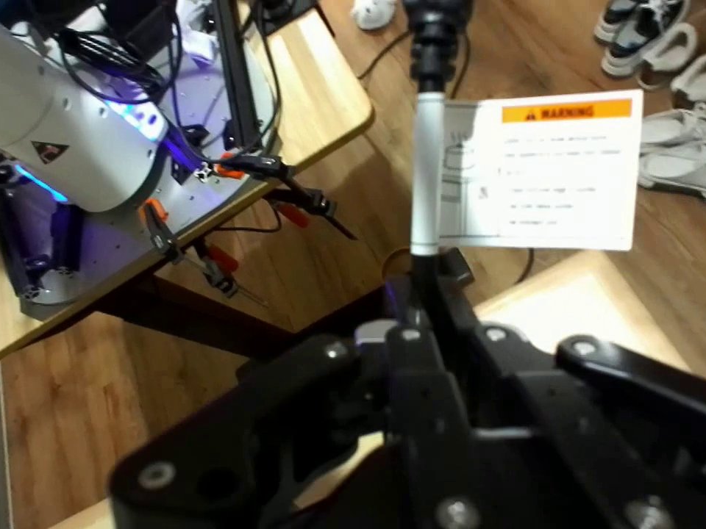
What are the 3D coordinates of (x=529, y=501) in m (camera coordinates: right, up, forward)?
(0.027, -0.036, 0.084)

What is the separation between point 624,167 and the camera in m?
0.148

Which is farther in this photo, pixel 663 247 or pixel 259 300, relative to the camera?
pixel 259 300

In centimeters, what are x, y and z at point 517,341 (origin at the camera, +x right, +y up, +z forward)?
(3.9, -1.8, 13.0)

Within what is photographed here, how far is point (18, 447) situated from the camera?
70.02 inches

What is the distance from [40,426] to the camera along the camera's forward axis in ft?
5.808

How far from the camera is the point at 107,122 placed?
0.620m

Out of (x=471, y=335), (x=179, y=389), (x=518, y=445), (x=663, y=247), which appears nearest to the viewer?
(x=518, y=445)

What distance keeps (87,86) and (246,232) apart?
1.064 m

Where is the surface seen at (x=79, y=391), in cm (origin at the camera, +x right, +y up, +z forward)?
(-91.2, -42.5, 175.4)

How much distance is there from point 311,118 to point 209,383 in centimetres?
111.4

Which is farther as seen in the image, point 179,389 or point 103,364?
point 103,364

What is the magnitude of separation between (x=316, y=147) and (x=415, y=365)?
0.550 m

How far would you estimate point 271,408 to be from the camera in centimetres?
10.1

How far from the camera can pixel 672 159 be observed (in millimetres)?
1202

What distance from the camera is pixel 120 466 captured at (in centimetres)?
8.5

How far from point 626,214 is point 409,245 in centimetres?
129.4

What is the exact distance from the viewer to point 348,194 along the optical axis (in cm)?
155.9

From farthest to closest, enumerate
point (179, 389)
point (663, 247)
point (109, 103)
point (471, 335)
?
point (179, 389) > point (663, 247) > point (109, 103) > point (471, 335)

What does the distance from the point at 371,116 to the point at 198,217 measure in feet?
0.798

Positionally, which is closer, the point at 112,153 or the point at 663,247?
the point at 112,153

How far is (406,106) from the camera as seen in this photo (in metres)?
1.574

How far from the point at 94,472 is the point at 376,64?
5.012 feet
